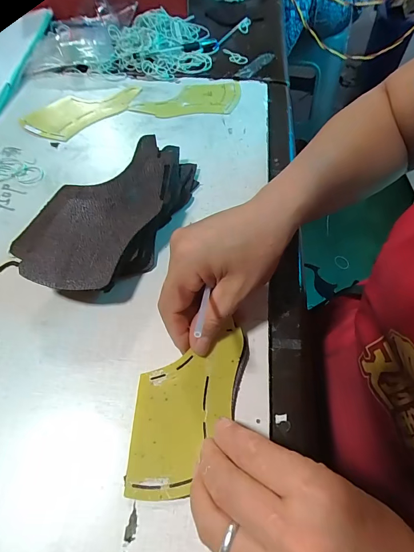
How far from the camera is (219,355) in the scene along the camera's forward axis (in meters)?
0.248

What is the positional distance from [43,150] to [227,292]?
1.024ft

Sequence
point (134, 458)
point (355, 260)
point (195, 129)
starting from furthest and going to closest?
point (355, 260) > point (195, 129) > point (134, 458)

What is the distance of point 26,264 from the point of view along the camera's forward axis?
26.3cm

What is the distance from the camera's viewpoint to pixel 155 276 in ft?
0.973

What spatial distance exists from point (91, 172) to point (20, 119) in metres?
0.140

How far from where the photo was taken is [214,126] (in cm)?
40.9

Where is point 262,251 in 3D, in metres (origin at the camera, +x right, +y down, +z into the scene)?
(0.038, -0.017, 0.222)

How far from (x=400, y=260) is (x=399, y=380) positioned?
0.372 feet

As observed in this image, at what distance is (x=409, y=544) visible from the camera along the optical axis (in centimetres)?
15.9

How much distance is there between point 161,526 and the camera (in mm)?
203

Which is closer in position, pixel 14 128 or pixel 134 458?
pixel 134 458

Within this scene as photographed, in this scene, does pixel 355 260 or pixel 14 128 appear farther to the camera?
pixel 355 260

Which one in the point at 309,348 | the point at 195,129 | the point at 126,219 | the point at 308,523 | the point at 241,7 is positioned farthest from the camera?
the point at 241,7

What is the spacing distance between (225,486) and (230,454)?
0.060ft

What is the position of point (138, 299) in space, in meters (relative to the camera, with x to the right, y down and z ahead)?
(-0.060, 0.020, 0.284)

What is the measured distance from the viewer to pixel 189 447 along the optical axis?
0.731ft

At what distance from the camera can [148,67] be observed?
478 millimetres

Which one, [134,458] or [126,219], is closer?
[134,458]

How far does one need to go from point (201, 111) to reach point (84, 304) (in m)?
0.302

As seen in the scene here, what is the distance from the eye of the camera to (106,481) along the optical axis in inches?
8.50

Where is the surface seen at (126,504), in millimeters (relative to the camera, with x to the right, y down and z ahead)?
(-52, 147, 209)

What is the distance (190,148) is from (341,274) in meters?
1.001
